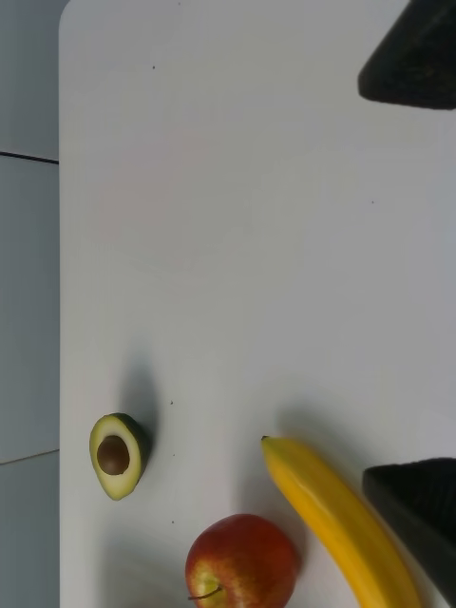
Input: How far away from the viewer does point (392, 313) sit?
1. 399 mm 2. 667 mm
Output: 1
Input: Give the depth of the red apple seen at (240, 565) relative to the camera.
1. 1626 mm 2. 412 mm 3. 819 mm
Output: 2
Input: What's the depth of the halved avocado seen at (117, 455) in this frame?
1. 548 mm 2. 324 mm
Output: 1
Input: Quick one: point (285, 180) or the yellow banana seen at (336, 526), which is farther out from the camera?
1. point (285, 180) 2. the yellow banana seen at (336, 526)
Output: 1
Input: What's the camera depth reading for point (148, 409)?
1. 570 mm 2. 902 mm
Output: 1
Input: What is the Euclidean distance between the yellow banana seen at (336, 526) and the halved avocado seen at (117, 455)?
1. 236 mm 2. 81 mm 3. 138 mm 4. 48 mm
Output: 1
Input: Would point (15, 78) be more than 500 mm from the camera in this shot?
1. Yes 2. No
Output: 1
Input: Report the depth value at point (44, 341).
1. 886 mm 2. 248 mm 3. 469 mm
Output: 1
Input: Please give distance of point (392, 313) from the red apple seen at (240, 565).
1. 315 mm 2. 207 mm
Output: 2
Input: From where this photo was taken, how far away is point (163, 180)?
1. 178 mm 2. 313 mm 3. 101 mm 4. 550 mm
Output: 4
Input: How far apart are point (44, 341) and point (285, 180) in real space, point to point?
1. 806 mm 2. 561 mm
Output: 2
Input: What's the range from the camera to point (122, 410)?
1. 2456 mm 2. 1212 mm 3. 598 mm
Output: 3
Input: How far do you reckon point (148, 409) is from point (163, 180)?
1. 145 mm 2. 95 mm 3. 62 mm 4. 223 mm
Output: 4
